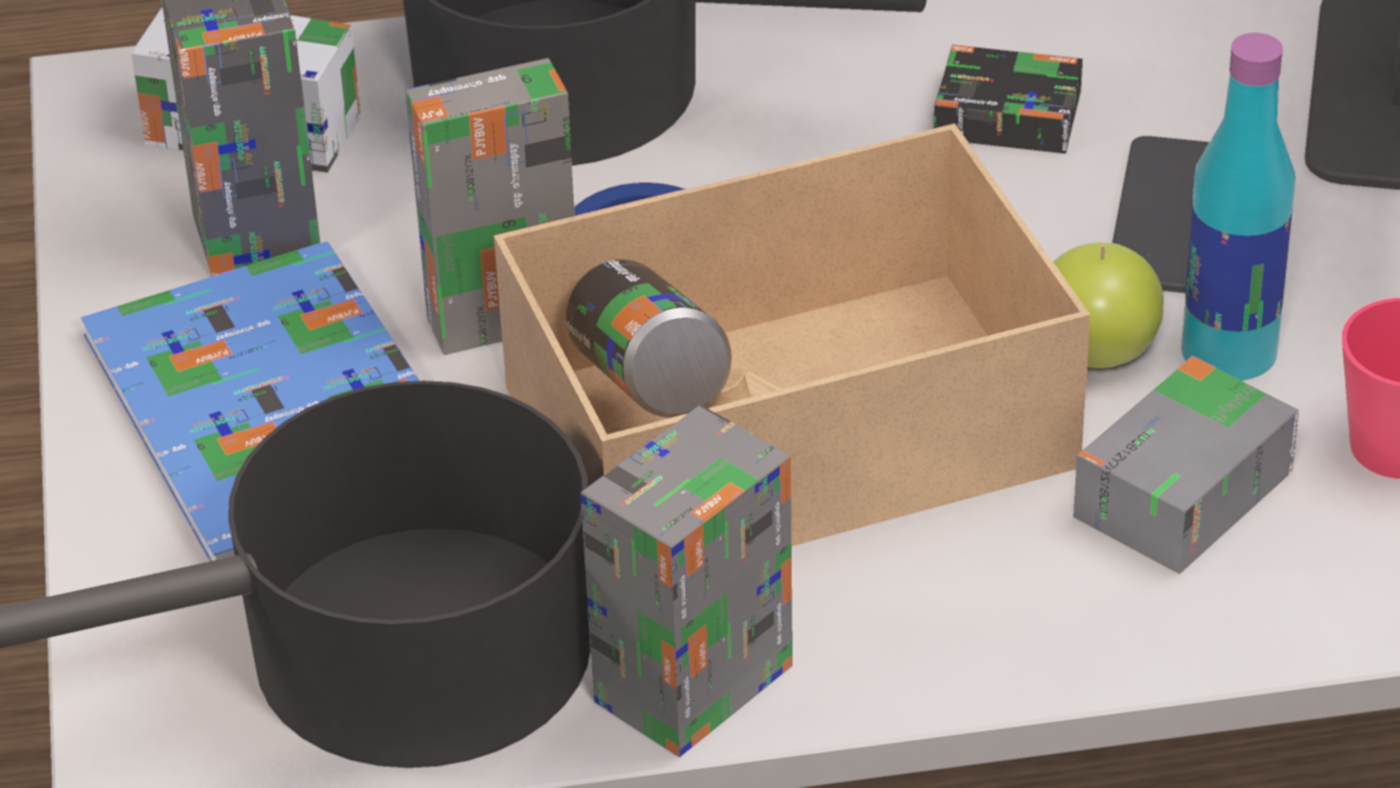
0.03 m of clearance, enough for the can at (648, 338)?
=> No
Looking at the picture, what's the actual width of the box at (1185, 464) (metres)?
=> 0.1
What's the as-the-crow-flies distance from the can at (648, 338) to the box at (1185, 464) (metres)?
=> 0.3
